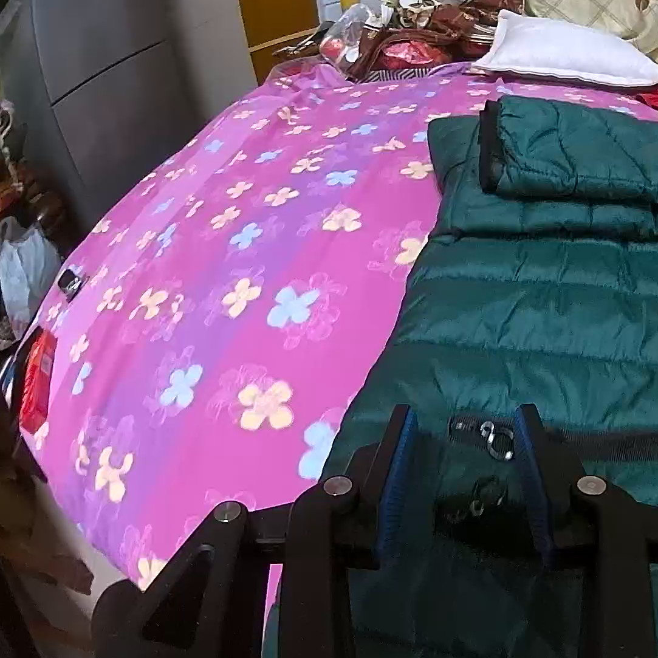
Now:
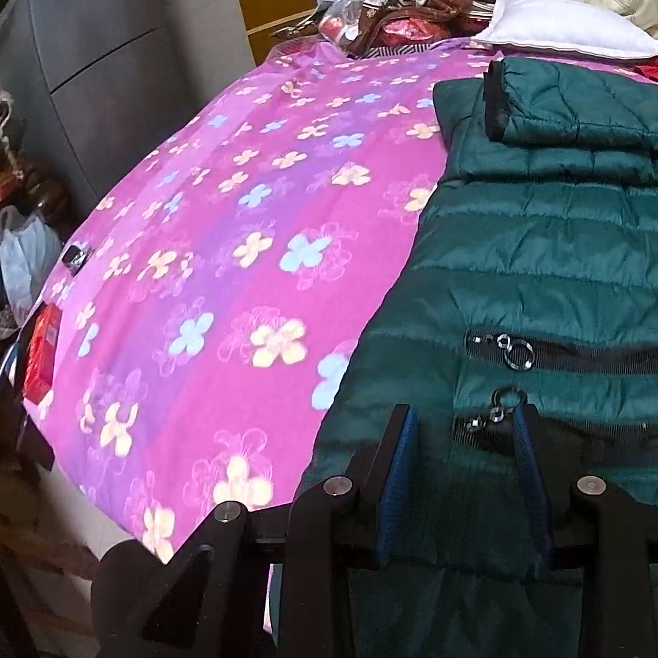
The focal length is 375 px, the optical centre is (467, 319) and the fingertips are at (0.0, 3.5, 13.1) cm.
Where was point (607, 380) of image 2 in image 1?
[592, 466]
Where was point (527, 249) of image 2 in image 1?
[517, 321]
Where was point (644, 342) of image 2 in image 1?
[633, 426]
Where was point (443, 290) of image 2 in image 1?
[428, 368]
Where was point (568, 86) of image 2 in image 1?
[568, 129]
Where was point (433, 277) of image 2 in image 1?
[419, 353]
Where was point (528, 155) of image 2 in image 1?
[523, 209]
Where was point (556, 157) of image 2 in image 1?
[552, 212]
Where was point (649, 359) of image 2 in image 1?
[636, 446]
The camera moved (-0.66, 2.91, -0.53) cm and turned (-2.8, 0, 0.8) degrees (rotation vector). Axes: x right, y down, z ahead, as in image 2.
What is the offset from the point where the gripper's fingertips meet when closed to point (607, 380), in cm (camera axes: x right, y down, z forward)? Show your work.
Match in image 1: (592, 466)
Lens distortion: too large to triangulate
Estimated depth ≈ 15.1 cm
Right of the camera ≈ 6.0 cm
Down from the camera ≈ 2.6 cm
Offset = (right, down, depth) − fingertips = (6.0, 2.6, 15.1) − (0.0, 3.5, 13.1) = (6.0, -0.9, 2.0) cm
Would closing now pinch that exact spot? no
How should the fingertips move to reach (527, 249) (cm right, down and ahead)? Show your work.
Match in image 1: (517, 321)
Lens distortion: small
With the camera's turn undone = (517, 321) rotated by (2.8, 0, -0.8) degrees = (517, 302)
Parallax in y = 302 − 249 = 53 px
Pixels from centre = 302 − 319 = -17 px
Depth = (focal length × move down − pixels from centre × move ahead) / parallax = (375 × 2.91 − (-17) × (-0.53)) / 53 = (1091.25 − 9.01) / 53 = 1082.24 / 53 = 20.4 cm
Right of the camera ≈ 3.4 cm
Down from the camera ≈ -3.9 cm
Offset = (right, down, depth) − fingertips = (3.4, -3.9, 20.4) − (0.0, 3.5, 13.1) = (3.4, -7.4, 7.3) cm
Would closing now pinch that exact spot? no
